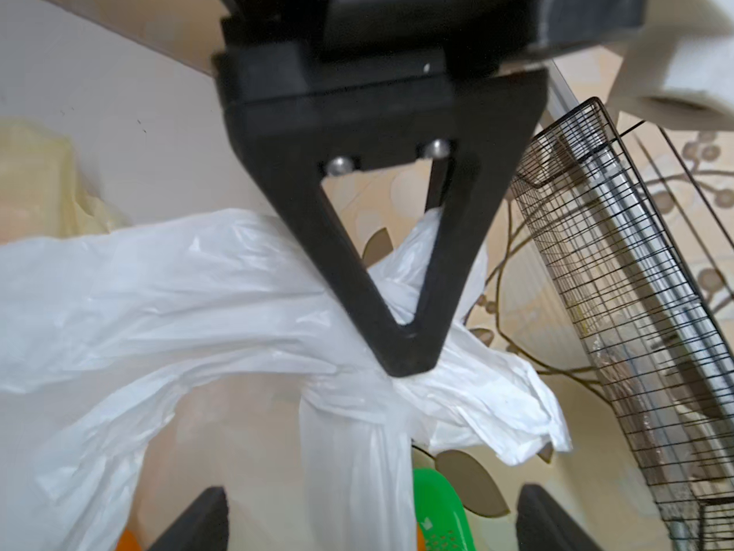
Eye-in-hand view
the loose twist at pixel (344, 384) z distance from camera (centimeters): 12.8
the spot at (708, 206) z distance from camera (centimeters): 39.5
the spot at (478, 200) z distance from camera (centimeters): 9.5
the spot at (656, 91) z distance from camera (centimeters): 10.1
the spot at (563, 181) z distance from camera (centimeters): 47.5
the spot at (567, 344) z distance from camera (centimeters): 48.8
